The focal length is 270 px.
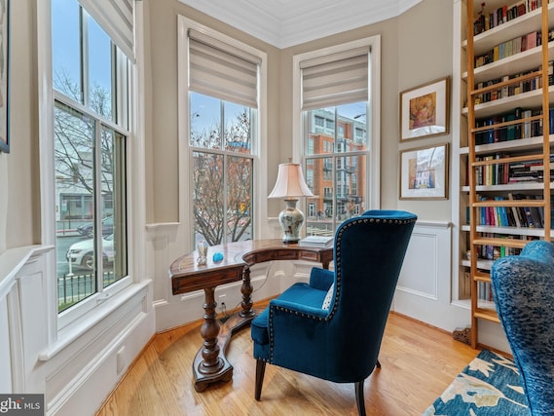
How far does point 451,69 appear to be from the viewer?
89.6 inches

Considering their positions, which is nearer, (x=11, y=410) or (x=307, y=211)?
(x=11, y=410)

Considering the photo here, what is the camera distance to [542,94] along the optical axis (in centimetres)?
169

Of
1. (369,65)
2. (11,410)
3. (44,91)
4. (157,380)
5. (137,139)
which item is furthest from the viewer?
(369,65)

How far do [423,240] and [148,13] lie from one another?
10.1ft

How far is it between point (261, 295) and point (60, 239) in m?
2.05

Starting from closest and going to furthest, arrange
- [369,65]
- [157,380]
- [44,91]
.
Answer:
[44,91], [157,380], [369,65]

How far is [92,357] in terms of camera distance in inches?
61.5

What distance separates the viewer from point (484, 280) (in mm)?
1974

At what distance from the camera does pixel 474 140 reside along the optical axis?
2068mm

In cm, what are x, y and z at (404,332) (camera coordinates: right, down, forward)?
(112, 109, 235)

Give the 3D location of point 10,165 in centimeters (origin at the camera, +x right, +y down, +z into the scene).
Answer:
(-101, -16, 108)

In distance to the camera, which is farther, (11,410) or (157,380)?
(157,380)

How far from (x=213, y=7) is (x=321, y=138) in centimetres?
167

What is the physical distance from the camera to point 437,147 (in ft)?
7.78

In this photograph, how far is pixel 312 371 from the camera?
1410mm

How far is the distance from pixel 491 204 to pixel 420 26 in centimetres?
174

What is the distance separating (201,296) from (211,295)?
1.07 meters

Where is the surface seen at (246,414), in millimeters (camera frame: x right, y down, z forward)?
(-161, 1127, 1498)

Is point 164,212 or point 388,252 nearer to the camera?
point 388,252

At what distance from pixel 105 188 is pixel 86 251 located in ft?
1.45

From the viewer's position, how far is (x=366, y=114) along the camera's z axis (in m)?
2.87

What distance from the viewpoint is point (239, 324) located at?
241 centimetres
